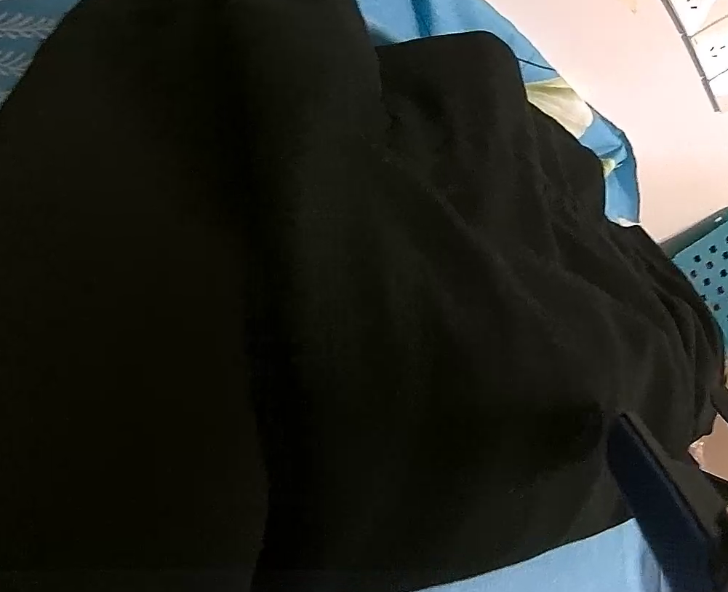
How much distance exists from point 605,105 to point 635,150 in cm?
11.8

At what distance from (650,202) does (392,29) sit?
0.568 meters

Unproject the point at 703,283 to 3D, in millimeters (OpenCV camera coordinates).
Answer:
(653, -23, 688)

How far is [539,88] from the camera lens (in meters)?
0.397

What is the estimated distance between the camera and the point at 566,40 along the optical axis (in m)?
0.357

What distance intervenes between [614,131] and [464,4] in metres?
0.283

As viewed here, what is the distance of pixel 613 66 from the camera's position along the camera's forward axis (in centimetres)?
38.2

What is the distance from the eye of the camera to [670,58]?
14.08 inches

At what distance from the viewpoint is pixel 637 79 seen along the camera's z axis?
1.287 ft

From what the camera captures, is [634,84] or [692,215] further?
[692,215]

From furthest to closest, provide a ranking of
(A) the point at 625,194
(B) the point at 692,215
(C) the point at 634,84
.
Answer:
1. (B) the point at 692,215
2. (A) the point at 625,194
3. (C) the point at 634,84

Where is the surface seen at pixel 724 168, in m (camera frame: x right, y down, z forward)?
(0.581, -0.213, 0.538)

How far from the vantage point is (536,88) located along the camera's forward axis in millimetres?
396

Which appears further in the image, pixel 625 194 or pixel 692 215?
pixel 692 215

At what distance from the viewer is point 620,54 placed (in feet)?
1.197

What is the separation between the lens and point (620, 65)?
1.246 ft

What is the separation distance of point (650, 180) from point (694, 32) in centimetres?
29.8

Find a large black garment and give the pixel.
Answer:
[284, 291]
